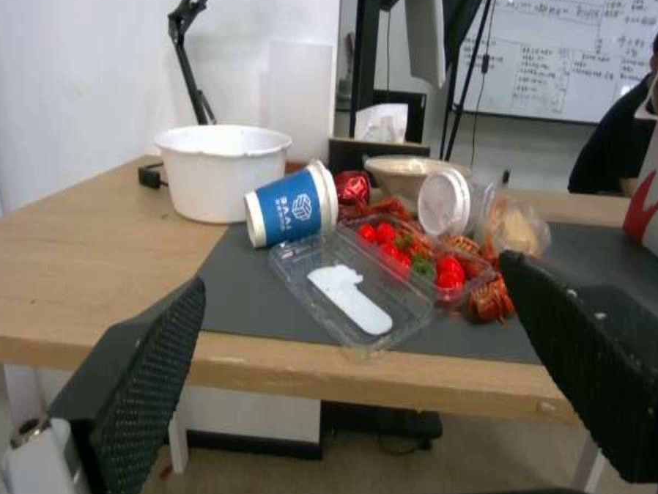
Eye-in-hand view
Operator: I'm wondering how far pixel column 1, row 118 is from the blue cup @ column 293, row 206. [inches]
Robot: My estimate is 35.9in.
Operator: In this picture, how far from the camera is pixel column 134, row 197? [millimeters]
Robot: Depth: 619mm.
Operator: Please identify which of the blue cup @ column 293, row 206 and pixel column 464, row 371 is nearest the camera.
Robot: Pixel column 464, row 371, by the look of it.
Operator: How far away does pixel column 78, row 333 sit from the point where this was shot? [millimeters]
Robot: 302mm or so.
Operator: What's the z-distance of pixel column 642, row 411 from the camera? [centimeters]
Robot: I'd say 7.0cm.
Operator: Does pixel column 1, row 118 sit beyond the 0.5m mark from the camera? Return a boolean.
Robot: true
